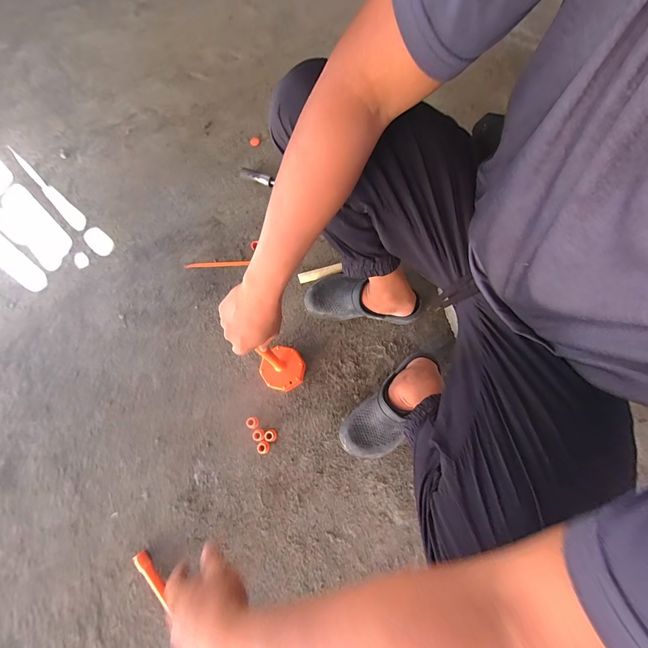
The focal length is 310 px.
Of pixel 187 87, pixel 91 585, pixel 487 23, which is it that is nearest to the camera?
pixel 487 23

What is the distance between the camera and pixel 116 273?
0.830 metres

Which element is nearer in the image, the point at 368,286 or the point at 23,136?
the point at 368,286

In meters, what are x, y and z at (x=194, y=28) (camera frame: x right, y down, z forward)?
(-0.437, -0.997, 1.035)

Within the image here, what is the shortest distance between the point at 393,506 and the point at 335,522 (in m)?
0.132

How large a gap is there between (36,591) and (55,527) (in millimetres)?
118

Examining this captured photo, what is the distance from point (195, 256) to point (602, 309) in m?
0.848

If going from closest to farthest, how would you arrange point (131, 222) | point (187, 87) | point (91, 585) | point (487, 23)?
point (487, 23) < point (91, 585) < point (131, 222) < point (187, 87)

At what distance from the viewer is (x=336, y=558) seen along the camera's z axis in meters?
0.655

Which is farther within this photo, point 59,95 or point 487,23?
point 59,95

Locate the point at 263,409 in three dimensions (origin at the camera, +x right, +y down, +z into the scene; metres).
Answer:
(-0.146, 0.206, 0.741)

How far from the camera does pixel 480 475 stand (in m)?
0.303

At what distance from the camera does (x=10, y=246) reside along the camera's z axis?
847mm

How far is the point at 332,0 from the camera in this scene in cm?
109.2

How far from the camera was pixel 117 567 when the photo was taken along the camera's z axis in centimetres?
66.0

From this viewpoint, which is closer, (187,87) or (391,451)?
(391,451)

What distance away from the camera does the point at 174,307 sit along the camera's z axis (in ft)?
2.654

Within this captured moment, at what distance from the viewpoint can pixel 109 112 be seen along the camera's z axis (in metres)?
0.969

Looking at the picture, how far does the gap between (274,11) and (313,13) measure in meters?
0.136

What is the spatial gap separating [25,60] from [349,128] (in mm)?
1405

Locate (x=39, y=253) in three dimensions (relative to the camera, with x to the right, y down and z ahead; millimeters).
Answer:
(-777, -192, 836)

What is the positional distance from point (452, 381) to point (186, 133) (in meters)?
1.036

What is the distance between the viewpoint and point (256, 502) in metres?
0.688
